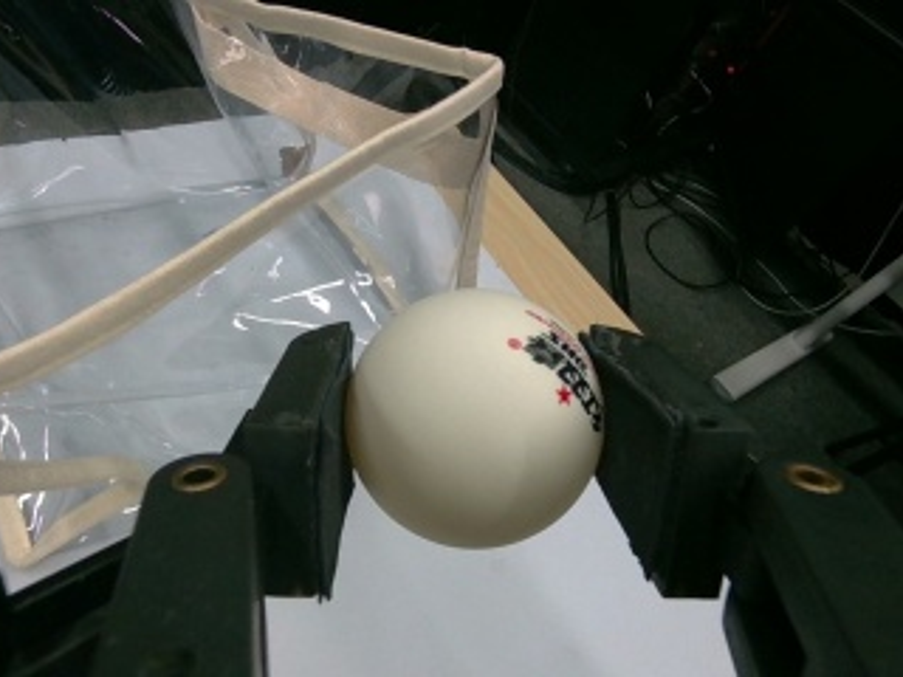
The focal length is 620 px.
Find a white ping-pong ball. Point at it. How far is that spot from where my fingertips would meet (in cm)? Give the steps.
Where the fingertips would meet: pixel (468, 373), depth ≈ 11.2 cm
White ping-pong ball: pixel (472, 396), depth ≈ 8.0 cm
Forward = object depth - fingertip depth = 8.0 - 11.2 = -3.2 cm
Right of the fingertips ≈ -0.2 cm
Down from the fingertips ≈ 0.1 cm
Straight-line distance = √(forward² + right² + down²) = √((-3.2)² + (-0.2)² + 0.1²) = 3.2 cm
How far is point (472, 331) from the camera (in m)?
0.09
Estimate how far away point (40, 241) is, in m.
0.36
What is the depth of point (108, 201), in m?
0.39
